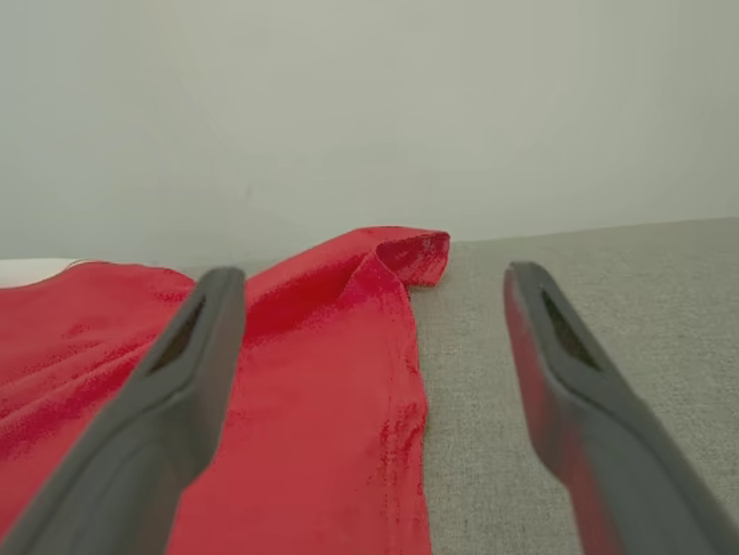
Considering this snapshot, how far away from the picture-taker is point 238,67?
0.594 metres

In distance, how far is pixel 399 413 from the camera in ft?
0.973

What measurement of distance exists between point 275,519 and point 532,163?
0.449 metres

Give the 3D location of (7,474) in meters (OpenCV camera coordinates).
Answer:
(-0.156, 0.084, 0.293)

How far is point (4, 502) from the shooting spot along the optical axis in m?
0.280

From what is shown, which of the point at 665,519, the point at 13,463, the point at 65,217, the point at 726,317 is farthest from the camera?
the point at 65,217

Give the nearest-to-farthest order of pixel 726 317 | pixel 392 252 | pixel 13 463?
pixel 13 463, pixel 726 317, pixel 392 252

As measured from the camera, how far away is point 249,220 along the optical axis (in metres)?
0.667

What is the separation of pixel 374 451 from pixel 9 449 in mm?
163

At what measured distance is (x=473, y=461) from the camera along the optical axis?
0.284m

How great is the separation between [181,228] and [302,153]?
6.01 inches

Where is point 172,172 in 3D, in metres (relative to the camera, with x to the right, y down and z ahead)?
(-0.196, -0.104, 0.648)

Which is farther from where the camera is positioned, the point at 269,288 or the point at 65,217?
the point at 65,217

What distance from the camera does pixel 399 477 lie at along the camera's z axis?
0.903ft

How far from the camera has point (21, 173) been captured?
0.661 metres

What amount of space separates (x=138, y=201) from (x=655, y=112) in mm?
512

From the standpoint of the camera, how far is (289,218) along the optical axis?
26.10 inches

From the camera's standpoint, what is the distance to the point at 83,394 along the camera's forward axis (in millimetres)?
317

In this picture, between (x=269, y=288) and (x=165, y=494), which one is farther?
(x=269, y=288)

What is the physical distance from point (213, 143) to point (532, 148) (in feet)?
1.010

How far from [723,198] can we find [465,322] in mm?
392

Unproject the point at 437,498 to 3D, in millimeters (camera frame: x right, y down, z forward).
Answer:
(28, 88, 270)
